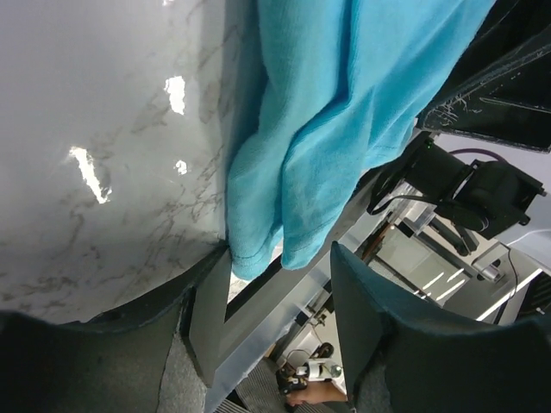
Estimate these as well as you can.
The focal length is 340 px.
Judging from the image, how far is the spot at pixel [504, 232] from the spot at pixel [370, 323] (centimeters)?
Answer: Around 39.3 centimeters
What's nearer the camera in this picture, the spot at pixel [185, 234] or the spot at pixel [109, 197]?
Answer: The spot at pixel [109, 197]
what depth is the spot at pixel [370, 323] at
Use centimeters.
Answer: Around 7.7 centimeters
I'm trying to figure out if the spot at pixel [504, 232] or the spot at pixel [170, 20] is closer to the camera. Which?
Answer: The spot at pixel [170, 20]
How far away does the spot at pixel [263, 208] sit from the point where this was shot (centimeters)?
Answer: Around 13.6 centimeters
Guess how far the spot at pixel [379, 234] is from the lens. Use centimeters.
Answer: Around 344.0 centimeters
